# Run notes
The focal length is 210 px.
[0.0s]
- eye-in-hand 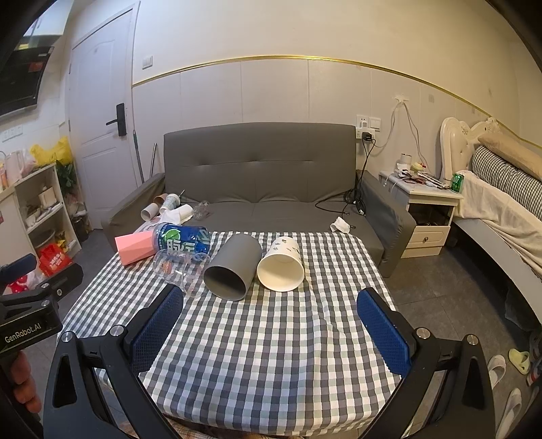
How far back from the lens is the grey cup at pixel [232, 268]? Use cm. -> 27.2 centimeters
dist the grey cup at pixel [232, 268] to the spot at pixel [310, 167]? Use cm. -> 93.4 centimeters
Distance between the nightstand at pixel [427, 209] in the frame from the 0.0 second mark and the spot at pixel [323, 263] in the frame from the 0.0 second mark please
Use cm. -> 119.1 centimeters
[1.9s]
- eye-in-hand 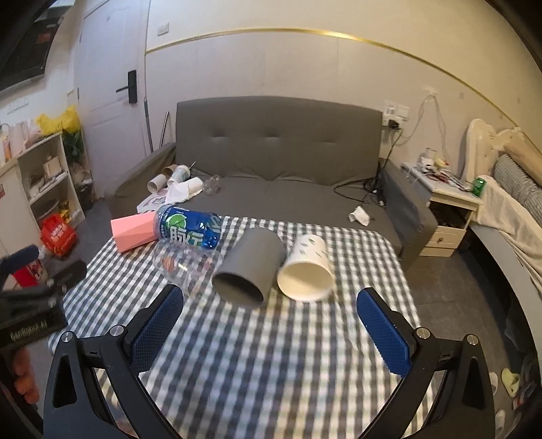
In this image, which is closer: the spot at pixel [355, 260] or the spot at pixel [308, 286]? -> The spot at pixel [308, 286]
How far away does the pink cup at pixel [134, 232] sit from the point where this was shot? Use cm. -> 30.5 centimeters
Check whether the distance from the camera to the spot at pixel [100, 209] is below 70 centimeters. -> No
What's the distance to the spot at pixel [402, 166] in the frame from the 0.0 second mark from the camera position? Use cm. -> 102.7 centimeters
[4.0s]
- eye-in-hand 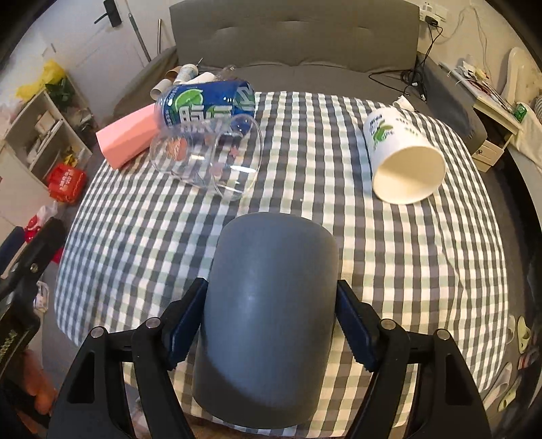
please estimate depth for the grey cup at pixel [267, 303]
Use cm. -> 8.0 centimeters
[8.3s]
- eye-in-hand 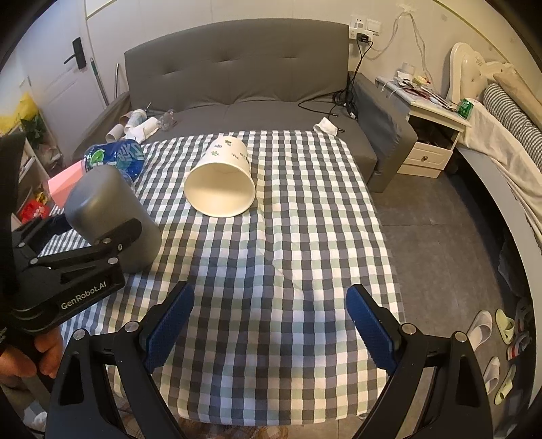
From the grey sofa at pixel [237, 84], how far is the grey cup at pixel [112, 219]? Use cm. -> 94.0 centimeters
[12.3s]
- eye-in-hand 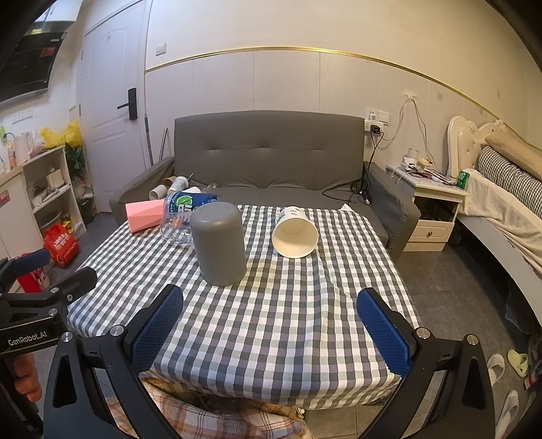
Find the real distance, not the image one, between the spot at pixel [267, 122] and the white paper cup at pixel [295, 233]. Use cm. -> 93.3 centimeters
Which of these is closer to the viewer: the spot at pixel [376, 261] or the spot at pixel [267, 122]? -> The spot at pixel [376, 261]
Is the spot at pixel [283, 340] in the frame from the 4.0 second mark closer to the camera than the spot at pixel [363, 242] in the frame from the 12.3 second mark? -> Yes
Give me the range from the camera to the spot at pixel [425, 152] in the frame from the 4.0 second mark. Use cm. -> 12.1 centimeters
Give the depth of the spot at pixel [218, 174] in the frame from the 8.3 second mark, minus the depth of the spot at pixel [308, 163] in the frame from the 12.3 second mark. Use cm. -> -89.9 centimeters
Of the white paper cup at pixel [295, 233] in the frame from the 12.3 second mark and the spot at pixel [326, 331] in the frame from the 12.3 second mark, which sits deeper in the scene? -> The white paper cup at pixel [295, 233] in the frame from the 12.3 second mark
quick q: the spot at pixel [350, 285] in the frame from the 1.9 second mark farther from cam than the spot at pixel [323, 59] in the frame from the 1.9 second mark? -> No
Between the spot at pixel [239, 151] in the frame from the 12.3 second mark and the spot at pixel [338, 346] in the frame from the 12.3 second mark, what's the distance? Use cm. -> 110.1 centimeters
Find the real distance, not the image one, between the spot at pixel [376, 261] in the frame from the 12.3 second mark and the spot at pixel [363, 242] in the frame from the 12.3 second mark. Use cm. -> 5.6 centimeters
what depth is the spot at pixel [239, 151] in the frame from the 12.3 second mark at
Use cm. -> 111.1 centimeters
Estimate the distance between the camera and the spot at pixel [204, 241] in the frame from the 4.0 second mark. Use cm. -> 16.9 centimeters
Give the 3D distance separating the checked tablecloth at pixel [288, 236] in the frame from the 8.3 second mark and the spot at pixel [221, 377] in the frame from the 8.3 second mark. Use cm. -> 14.5 centimeters
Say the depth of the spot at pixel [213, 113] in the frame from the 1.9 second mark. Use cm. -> 96.3 centimeters
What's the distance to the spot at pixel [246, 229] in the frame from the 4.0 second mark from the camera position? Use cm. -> 9.8 centimeters
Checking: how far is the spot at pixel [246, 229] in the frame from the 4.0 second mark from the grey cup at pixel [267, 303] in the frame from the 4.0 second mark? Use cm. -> 3.6 centimeters
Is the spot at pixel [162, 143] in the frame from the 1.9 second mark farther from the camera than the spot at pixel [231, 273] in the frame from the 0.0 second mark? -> Yes
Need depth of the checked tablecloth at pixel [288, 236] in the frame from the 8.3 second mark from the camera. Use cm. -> 20.7 centimeters
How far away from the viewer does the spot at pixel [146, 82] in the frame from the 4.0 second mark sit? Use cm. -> 61.3 centimeters
